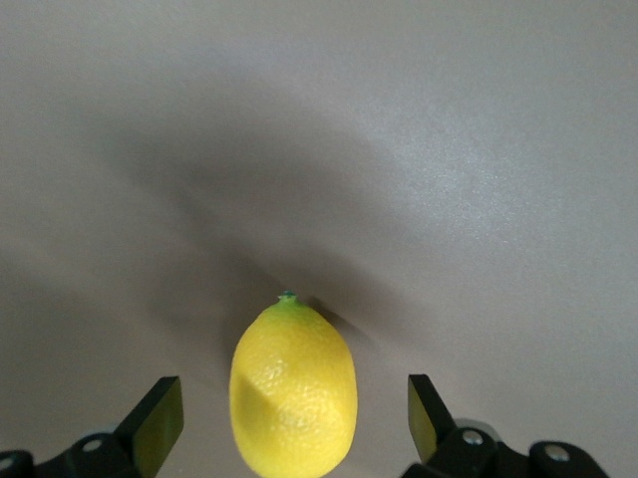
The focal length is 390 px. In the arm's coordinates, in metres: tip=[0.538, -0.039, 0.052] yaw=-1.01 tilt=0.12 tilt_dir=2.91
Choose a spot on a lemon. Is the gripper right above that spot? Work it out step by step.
Lemon: at (294, 388)
Spot straight below the gripper: (296, 380)
Offset right in the image ~ 0.001 m
Offset up in the image ~ 0.001 m
Image right, in the arm's axes = (cos(yaw), sin(yaw)) = (cos(-1.01), sin(-1.01)) = (0.532, -0.847)
Image up, in the arm's axes = (-sin(yaw), cos(yaw)) = (0.847, 0.532)
Move = offset right * image right + offset up * image up = 0.001 * (0.532, -0.847) + 0.001 * (0.847, 0.532) = (0.001, 0.000) m
New position = tip + move = (0.538, -0.039) + (0.001, 0.000) = (0.539, -0.039) m
Length of the move = sqrt(0.001**2 + 0.000**2) = 0.001 m
Lined up (within 0.02 m)? 0.001 < 0.02, so yes
